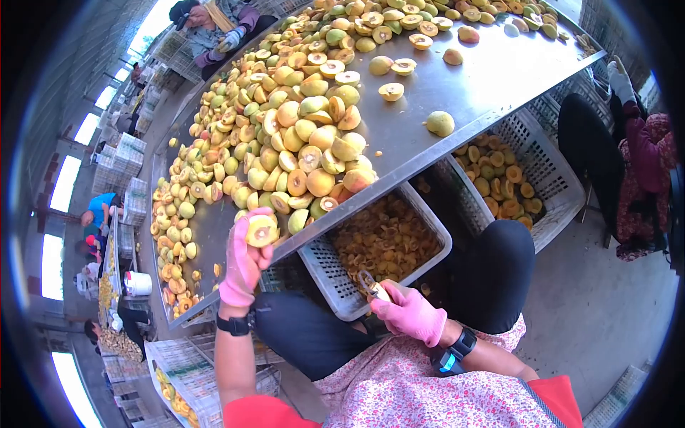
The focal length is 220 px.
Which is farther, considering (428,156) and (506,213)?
(506,213)

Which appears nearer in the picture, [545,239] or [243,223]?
[243,223]

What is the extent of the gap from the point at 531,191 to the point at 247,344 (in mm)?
963

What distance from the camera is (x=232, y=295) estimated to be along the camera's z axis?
303mm

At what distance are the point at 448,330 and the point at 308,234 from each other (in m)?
0.313

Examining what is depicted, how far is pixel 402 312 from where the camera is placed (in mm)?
314

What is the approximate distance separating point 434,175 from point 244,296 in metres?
0.703

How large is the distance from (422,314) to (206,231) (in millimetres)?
688

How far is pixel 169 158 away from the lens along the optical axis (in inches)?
36.23

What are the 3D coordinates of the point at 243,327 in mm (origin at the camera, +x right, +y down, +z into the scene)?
(-185, 184, 314)

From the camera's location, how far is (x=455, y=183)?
2.148 feet

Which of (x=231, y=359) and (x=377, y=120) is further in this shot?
(x=377, y=120)

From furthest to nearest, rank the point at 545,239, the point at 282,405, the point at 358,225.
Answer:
the point at 358,225 > the point at 545,239 > the point at 282,405

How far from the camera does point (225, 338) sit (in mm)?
294

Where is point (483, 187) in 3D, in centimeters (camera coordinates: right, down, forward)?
(45.9, -11.3, 65.4)

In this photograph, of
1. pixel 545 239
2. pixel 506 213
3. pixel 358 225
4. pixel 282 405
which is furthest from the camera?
pixel 358 225

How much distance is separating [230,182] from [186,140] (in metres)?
0.607

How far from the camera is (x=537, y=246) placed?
0.410 m

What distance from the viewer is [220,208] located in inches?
24.22

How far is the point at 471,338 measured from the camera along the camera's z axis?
283mm

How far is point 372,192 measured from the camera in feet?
1.296

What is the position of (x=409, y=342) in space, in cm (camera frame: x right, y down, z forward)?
(11.4, 23.6, 36.6)

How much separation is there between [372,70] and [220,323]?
0.682 m
